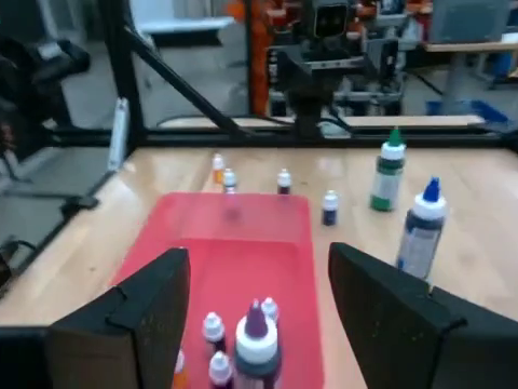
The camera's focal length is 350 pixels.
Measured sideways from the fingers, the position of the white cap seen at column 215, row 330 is 2.1 centimetres left.
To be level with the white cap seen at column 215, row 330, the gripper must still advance 15.2 centimetres.
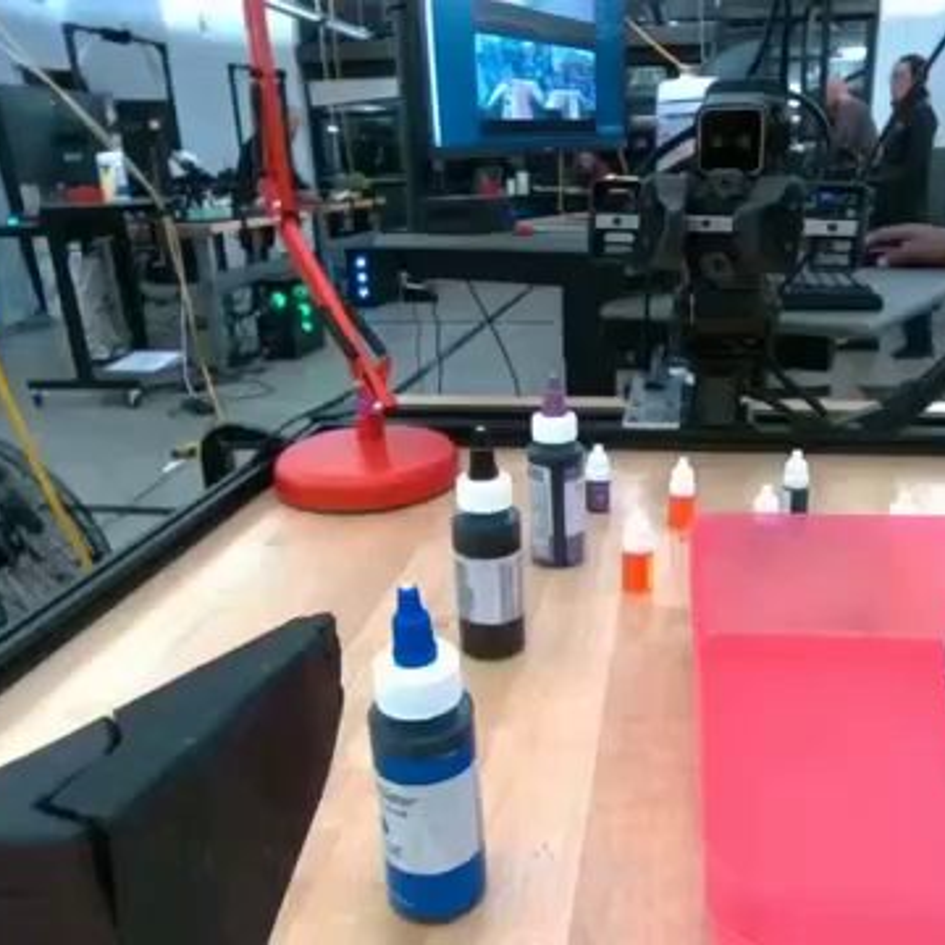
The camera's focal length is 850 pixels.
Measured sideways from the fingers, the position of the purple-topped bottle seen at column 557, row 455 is 1.4 centimetres left.
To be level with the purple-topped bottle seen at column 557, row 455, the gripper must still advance 39.2 centimetres.
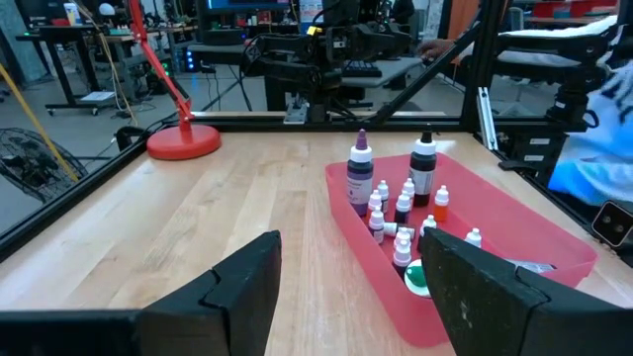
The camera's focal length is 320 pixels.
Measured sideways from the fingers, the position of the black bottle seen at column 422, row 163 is 13.2 centimetres right.
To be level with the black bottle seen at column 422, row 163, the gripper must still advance 32.9 centimetres.
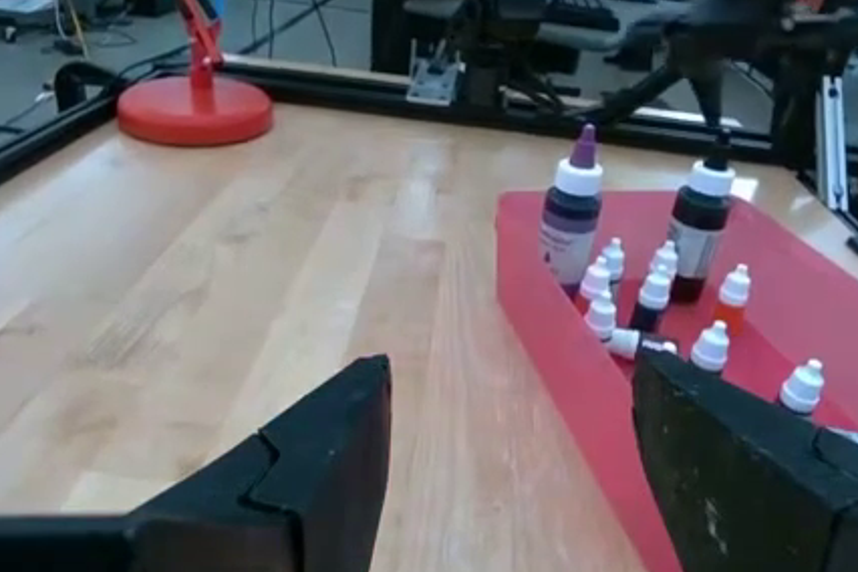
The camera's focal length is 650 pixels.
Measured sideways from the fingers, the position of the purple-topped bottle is 6.6 centimetres right.
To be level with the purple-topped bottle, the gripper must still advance 28.9 centimetres.
